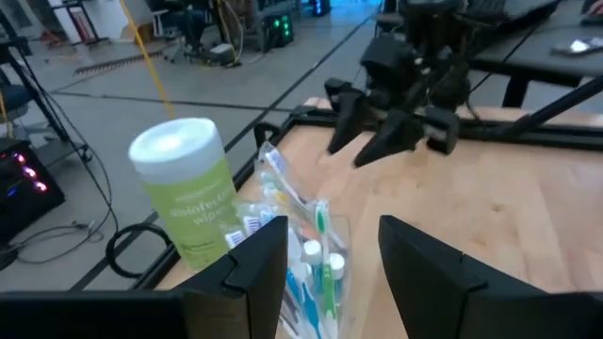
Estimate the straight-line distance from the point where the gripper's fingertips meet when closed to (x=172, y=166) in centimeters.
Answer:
27.4

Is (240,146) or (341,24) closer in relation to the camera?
(240,146)

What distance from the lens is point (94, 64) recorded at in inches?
197.66

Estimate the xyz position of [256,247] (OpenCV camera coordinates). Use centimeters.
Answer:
(-1.2, 1.9, 7.9)

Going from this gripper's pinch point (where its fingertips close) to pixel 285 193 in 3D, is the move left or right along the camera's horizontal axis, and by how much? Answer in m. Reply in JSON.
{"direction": "left", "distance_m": 0.029}

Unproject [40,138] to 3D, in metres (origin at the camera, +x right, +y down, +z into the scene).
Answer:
(-2.416, -0.308, 2.762)

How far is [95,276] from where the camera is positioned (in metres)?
1.586

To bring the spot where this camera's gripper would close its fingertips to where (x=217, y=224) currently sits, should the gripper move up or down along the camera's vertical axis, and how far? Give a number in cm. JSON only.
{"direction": "down", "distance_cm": 4.9}

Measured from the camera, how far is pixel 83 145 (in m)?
2.579

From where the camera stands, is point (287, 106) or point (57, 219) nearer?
point (57, 219)

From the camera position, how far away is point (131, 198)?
83.17 inches

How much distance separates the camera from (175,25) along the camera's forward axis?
4752mm

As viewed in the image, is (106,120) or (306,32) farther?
(306,32)

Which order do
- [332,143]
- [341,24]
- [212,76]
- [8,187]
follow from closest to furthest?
[332,143] < [8,187] < [212,76] < [341,24]

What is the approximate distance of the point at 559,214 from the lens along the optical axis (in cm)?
47.3

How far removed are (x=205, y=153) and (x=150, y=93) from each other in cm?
398.3

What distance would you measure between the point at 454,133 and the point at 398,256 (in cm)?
27.7

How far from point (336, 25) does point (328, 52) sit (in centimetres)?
159.5

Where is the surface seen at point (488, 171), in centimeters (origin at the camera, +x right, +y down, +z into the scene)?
(35.1, -0.1, 57.6)

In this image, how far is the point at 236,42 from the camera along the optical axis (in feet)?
16.182

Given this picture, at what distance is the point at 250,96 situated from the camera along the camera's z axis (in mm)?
3411

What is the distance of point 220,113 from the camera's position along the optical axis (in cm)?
313.6

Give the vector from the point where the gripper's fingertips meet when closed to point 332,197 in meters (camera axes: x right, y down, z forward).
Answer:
(0.042, 0.027, 0.460)

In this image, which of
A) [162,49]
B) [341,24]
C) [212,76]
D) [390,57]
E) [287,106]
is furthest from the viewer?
[341,24]

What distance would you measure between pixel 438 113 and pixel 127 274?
1.626m

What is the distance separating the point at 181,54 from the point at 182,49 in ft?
0.490

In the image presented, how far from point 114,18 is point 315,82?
441.4cm
